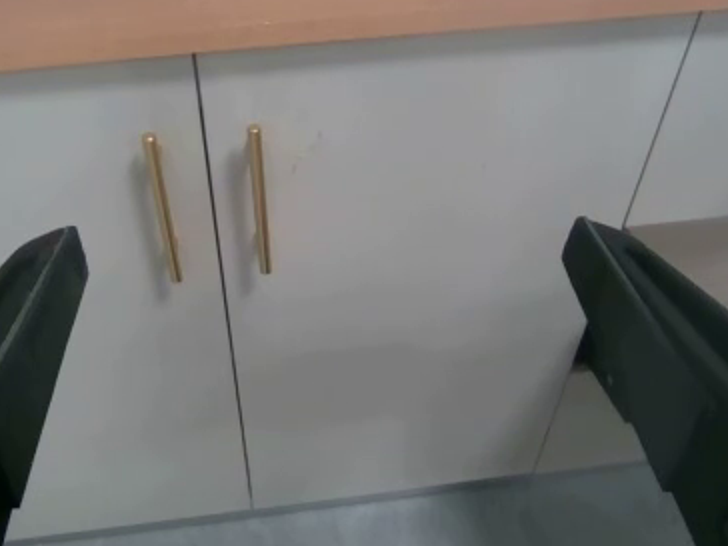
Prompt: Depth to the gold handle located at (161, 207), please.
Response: It's about 498 mm away.

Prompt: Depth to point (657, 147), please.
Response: It's about 635 mm away.

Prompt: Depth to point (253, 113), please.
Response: It's about 499 mm away.

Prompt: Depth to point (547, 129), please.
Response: It's about 586 mm away.

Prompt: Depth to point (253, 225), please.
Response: It's about 572 mm away.

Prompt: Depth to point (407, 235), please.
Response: It's about 625 mm away.

